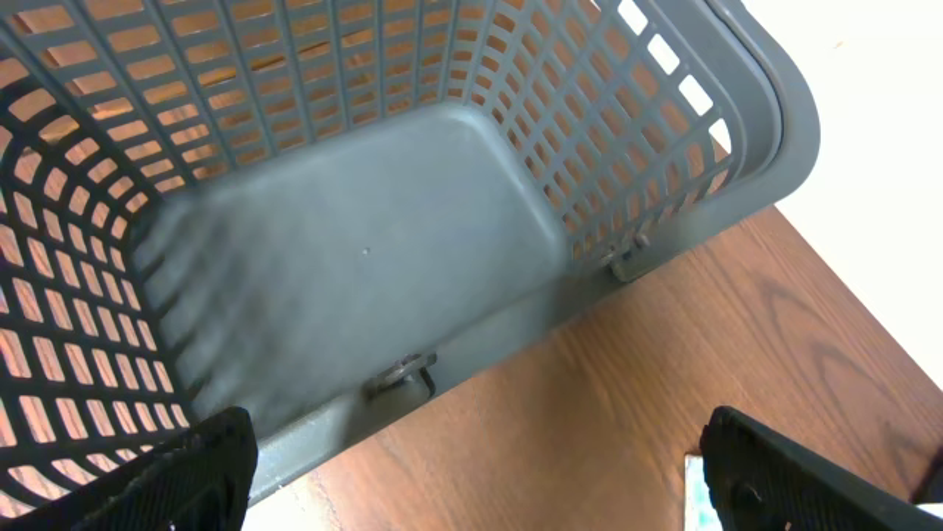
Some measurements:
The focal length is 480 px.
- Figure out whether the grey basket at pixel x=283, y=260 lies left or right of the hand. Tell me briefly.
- Hmm, left.
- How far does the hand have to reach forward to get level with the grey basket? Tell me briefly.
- I'd say 31.7 centimeters.
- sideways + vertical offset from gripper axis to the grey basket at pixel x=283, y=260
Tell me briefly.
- You'd move 17.2 centimeters left and 11.2 centimeters down.
